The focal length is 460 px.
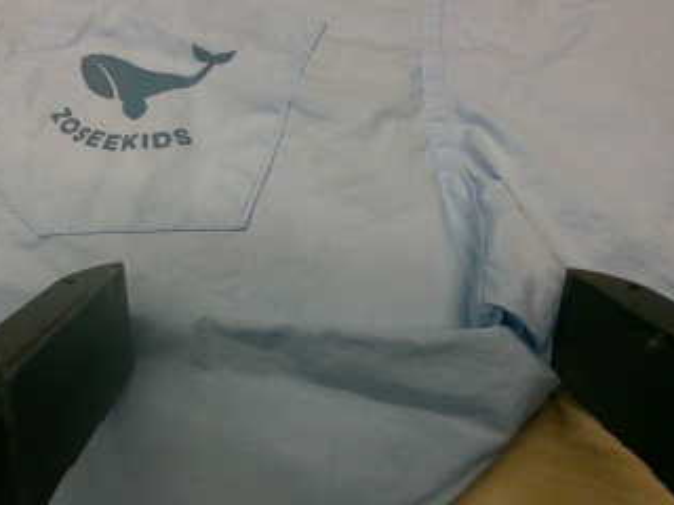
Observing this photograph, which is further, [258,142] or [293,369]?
[258,142]

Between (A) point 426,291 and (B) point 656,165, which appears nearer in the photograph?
(A) point 426,291

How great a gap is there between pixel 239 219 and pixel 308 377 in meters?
0.042

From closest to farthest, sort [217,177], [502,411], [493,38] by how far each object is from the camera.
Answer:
[502,411] < [217,177] < [493,38]

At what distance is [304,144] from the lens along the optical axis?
0.120 m

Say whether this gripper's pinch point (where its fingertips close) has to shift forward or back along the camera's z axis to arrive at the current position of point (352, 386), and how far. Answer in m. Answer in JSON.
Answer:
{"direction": "back", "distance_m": 0.028}

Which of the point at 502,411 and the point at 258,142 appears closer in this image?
the point at 502,411

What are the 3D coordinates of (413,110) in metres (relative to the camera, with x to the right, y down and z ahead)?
(0.021, -0.040, 0.129)

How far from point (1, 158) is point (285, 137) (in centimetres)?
7.3

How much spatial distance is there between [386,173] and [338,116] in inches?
0.88

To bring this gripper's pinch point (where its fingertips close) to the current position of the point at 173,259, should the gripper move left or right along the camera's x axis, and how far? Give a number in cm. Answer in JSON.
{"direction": "left", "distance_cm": 3.3}

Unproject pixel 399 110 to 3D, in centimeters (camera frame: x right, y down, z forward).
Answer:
(1.7, -3.9, 12.9)

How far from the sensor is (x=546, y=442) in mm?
85

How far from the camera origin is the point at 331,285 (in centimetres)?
9.8

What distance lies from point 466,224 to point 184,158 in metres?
0.070

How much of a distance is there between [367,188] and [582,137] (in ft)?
0.212

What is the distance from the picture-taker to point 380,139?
123 mm

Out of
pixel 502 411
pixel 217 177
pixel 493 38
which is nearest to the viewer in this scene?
pixel 502 411

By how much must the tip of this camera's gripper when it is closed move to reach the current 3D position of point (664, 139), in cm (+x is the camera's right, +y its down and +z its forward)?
(9.2, -4.0, 2.3)

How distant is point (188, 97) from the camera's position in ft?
0.404

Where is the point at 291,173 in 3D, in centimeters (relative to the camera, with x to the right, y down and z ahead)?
(-1.2, -2.0, 11.5)

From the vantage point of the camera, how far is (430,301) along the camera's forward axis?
0.093 meters

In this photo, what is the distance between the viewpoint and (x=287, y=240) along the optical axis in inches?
4.16

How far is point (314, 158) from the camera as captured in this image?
118 millimetres

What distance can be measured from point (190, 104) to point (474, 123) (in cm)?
7.8

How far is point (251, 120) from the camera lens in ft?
0.398

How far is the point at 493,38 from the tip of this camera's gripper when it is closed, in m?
0.099
